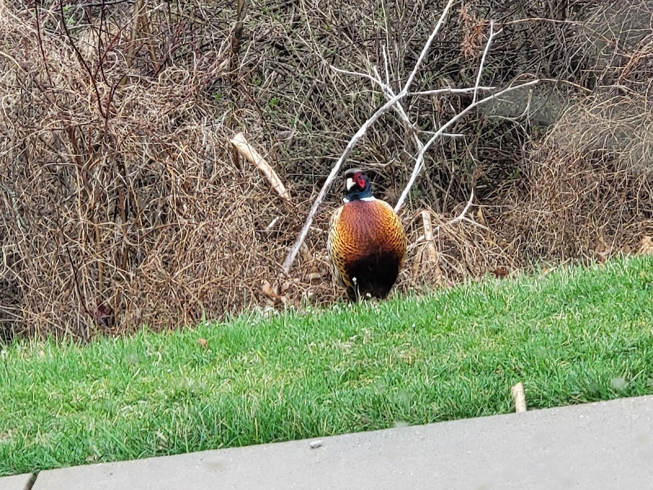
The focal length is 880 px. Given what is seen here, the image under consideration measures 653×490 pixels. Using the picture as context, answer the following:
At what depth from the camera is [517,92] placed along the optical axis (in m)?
9.66

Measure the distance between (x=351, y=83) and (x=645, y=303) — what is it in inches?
217

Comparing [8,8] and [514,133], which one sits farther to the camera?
[514,133]

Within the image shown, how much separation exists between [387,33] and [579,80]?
7.06 ft

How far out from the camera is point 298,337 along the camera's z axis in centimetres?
489

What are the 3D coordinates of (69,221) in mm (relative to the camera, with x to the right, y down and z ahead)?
(-2115, -191, 7273)

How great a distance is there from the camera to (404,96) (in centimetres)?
863

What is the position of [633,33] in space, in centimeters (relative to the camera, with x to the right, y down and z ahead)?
(297, -205, 855)

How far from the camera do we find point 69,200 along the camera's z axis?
7469 millimetres

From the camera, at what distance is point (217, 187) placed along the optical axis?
7.37 meters

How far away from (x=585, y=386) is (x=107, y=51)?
519 centimetres

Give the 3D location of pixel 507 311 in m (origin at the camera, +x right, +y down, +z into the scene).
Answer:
(0.99, 0.36, 4.82)

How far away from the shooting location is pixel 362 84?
371 inches

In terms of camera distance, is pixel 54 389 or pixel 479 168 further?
pixel 479 168

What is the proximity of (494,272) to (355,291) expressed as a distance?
1.70 metres

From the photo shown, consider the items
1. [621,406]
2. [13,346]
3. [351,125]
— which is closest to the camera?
[621,406]

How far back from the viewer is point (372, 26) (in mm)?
9367

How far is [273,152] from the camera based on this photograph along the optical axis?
8.55 m

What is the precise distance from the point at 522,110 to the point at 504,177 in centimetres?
87

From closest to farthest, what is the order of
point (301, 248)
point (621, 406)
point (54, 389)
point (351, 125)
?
1. point (621, 406)
2. point (54, 389)
3. point (301, 248)
4. point (351, 125)

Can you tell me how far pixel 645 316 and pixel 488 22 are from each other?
5331mm

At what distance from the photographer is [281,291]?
7.33 m

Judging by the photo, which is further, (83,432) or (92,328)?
(92,328)
